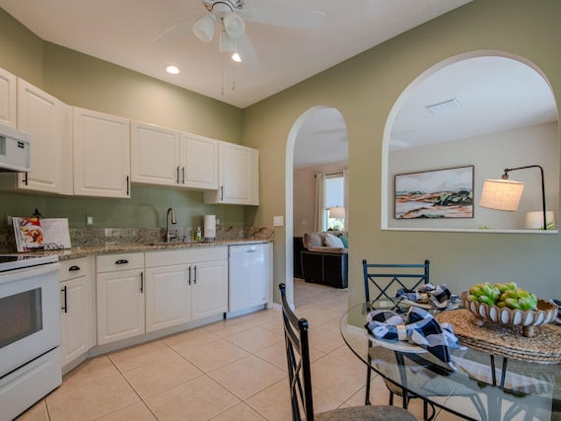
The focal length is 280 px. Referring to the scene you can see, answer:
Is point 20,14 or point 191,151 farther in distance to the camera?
point 191,151

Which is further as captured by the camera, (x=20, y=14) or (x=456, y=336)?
(x=20, y=14)

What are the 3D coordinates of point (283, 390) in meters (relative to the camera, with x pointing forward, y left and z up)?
(1.90, -0.02, -1.23)

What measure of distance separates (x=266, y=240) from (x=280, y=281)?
1.86 ft

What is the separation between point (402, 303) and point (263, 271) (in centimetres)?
219

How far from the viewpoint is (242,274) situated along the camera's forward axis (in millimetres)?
3350

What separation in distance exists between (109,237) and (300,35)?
2755 mm

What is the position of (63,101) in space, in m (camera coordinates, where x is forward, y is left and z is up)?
(2.67, 2.11, 1.06)

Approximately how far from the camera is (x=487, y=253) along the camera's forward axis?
2096 mm

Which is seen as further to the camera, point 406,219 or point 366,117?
point 406,219

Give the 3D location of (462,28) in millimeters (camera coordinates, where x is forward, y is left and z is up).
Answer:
(2220, -1435, 1436)

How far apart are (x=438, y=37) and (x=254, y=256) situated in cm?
284

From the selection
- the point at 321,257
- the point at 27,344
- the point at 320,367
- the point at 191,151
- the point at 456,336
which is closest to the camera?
the point at 456,336

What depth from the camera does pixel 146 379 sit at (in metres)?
2.03

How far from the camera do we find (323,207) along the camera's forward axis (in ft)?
25.5

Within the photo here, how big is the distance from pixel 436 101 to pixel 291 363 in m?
4.05

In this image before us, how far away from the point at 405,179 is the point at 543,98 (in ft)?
8.87

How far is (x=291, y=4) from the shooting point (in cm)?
221

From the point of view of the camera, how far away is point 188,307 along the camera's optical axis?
2886mm

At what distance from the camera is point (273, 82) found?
3.44 metres

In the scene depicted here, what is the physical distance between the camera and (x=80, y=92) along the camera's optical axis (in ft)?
9.14

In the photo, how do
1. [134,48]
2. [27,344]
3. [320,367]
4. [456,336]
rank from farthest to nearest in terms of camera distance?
[134,48] → [320,367] → [27,344] → [456,336]

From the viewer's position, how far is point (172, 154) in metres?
3.11
